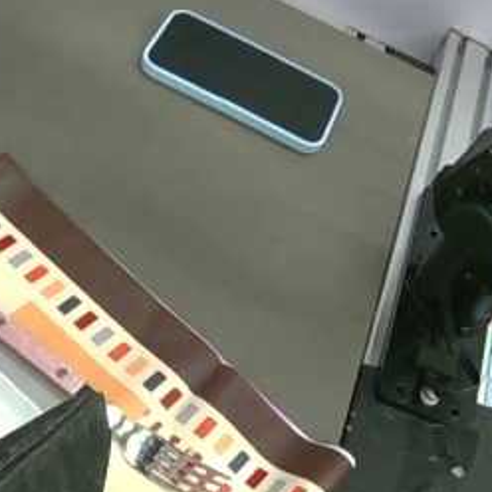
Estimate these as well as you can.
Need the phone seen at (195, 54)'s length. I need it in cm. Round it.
15
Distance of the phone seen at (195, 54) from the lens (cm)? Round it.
60
